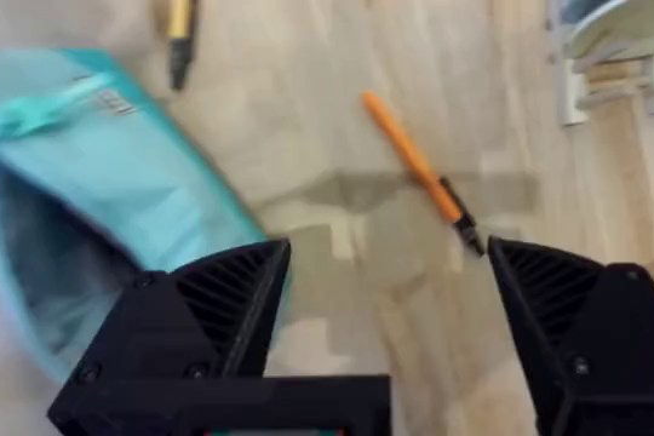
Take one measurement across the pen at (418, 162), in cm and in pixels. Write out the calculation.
Real size ~ 14.3 cm
Edges: (366, 92), (483, 249)
Apparent size = sqrt((483 - 366)**2 + (249 - 92)**2) = 196 px
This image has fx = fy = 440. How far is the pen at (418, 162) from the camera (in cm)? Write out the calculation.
Distance = focal length * real size / apparent size = 440 * 14.3 / 196 = 32.1 cm
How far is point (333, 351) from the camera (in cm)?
33.2
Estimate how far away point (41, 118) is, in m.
0.228
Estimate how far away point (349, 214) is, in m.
0.325
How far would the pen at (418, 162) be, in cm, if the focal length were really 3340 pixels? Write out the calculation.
Distance = focal length * real size / apparent size = 3340 * 14.3 / 196 = 243.7 cm
